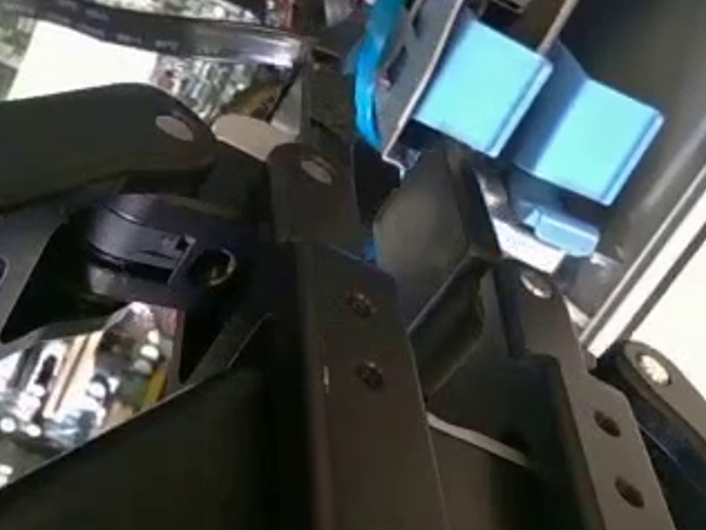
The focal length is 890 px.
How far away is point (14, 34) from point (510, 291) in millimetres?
268

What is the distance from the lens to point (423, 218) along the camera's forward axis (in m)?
0.138

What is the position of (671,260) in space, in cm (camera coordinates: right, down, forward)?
(7.4, -0.1, 20.7)

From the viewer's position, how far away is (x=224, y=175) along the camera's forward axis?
0.111 m

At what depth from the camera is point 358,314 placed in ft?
0.301

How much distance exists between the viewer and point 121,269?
10.2 centimetres

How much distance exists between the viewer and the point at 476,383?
4.23 inches

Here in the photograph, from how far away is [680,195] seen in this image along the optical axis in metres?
0.209

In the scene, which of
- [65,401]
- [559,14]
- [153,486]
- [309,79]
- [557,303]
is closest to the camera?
[153,486]

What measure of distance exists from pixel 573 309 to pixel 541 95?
5.9 centimetres

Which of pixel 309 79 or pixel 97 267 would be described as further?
pixel 309 79

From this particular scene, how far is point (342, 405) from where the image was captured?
0.256 feet

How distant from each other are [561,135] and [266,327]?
0.424 ft

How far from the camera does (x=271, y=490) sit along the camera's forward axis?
0.076 meters

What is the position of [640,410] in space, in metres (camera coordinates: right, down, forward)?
(0.035, 0.018, 0.111)

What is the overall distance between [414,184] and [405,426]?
0.238ft

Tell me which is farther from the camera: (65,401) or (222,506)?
(65,401)

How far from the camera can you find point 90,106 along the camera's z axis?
4.00 inches

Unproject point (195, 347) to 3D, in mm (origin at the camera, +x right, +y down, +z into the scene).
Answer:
(-20, 10, 111)

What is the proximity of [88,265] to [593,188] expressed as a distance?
0.140 m

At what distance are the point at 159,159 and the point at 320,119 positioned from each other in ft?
0.126

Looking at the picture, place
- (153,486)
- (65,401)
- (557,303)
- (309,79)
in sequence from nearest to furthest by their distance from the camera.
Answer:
(153,486) → (557,303) → (309,79) → (65,401)

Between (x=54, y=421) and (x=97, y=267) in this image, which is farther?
(x=54, y=421)
